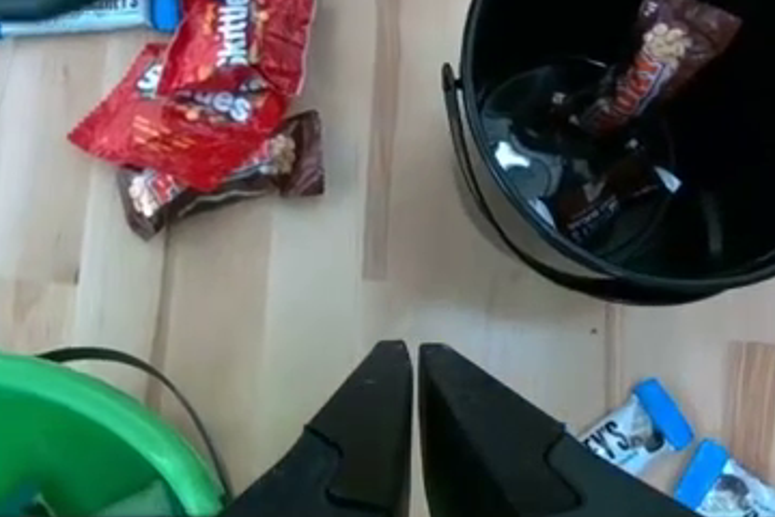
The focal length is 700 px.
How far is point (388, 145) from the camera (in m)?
0.34
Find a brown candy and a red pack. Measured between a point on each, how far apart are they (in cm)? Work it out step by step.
Brown candy: pixel (283, 169), depth ≈ 31.9 cm
Red pack: pixel (240, 48), depth ≈ 31.6 cm
Gap in the image plane ≈ 5.8 cm
Depth gap = 31.9 - 31.6 = 0.3 cm
Straight-line distance = √(gap in the image plane² + depth gap²) = √(5.8² + 0.3²) = 5.8 cm
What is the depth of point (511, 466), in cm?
6.7
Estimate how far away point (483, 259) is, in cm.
33.5
